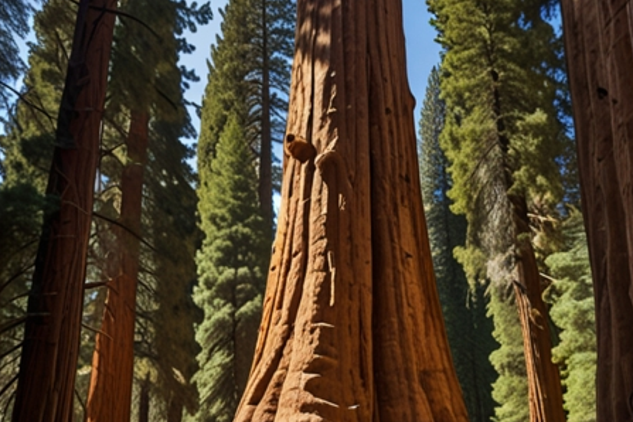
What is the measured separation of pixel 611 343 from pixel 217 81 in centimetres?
2466

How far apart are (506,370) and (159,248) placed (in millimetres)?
12137

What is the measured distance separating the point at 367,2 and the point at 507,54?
5.64 metres

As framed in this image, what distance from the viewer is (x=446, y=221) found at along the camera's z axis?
37.0 meters

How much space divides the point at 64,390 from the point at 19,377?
1.20 feet

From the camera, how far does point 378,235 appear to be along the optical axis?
284 inches

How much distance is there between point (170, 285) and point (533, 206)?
819 cm

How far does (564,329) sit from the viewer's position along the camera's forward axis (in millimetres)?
17705

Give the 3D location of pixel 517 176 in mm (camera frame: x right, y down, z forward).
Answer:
(4010, -683, 12209)

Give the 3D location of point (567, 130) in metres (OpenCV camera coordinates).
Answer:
(6.04, -1.91, 14.77)

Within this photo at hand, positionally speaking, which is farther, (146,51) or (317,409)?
(146,51)

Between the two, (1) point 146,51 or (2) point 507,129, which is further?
(2) point 507,129

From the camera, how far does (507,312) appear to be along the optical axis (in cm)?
1879

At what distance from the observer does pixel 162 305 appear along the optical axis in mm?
13679

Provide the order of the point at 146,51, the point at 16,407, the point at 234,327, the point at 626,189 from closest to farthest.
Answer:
the point at 626,189 < the point at 16,407 < the point at 146,51 < the point at 234,327

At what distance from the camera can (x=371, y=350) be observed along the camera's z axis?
254 inches

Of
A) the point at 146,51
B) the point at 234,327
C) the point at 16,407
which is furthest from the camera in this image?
the point at 234,327

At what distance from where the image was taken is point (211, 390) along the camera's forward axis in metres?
17.7

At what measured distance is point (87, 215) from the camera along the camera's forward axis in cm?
587

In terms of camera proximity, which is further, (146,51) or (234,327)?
(234,327)

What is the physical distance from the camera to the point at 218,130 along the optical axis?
2494 centimetres

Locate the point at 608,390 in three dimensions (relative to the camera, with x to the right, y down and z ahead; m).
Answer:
(1.35, 0.82, 2.72)

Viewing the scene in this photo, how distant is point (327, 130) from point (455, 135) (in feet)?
22.8
